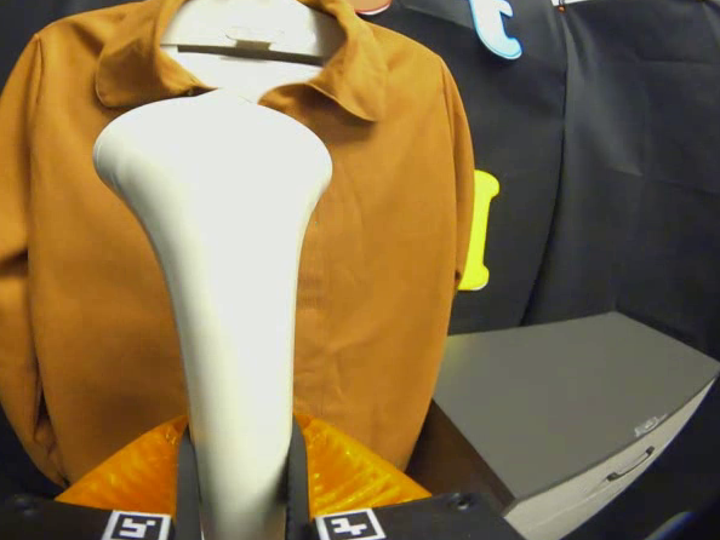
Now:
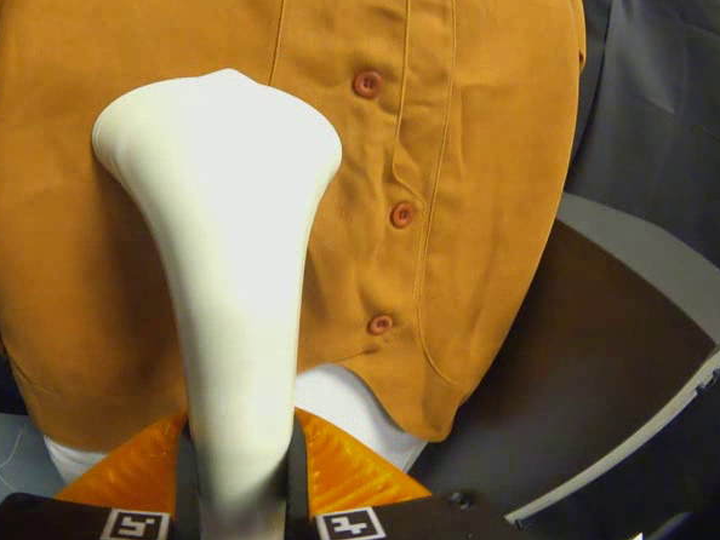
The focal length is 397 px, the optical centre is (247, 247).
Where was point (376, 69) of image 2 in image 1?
hidden
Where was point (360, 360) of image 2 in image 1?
hidden
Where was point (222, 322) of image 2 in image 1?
moved
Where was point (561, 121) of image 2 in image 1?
[430, 338]
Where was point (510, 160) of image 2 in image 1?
[381, 379]
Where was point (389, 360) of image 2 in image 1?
hidden
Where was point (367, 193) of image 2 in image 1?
hidden
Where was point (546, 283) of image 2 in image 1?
[428, 444]
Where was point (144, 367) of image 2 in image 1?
hidden
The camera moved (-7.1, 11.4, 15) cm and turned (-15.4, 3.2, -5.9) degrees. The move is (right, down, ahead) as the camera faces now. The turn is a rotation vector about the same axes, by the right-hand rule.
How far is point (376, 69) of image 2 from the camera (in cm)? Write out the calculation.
Match in image 1: hidden, so can't triangulate
Estimated depth ≈ 16.9 cm
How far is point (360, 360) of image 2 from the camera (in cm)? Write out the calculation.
Match in image 1: hidden, so can't triangulate
Estimated depth ≈ 23.7 cm
